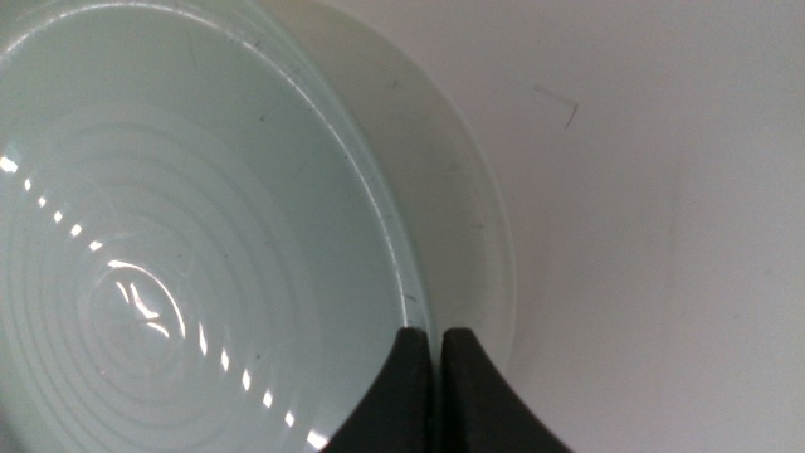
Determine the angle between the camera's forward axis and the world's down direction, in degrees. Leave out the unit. 16
